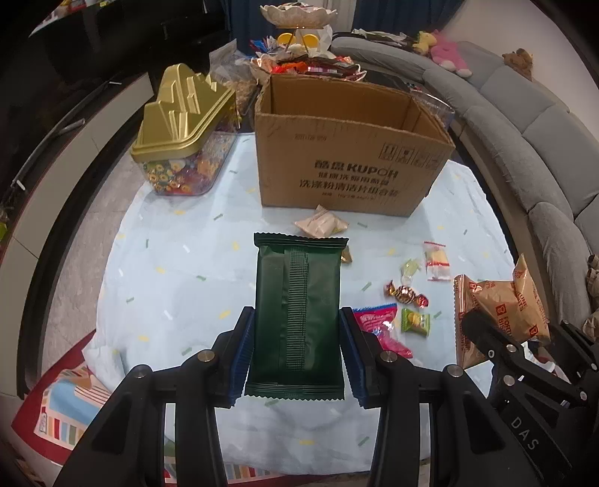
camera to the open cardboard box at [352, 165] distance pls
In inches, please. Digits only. 9.7
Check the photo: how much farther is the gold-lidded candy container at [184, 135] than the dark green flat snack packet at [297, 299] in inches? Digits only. 5.2
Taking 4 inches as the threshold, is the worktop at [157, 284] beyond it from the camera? Yep.
